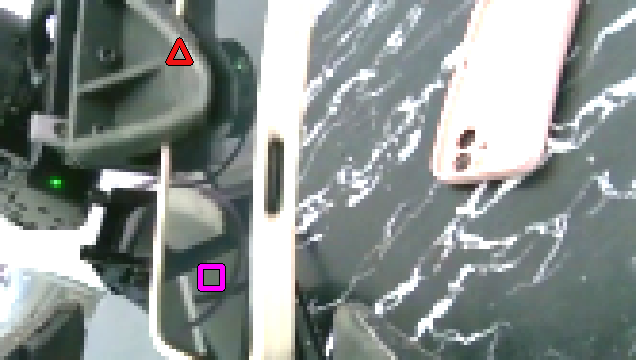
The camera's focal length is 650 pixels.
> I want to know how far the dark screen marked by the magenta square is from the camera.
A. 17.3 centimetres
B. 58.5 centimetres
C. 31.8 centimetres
A
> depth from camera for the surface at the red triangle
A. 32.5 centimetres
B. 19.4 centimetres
B
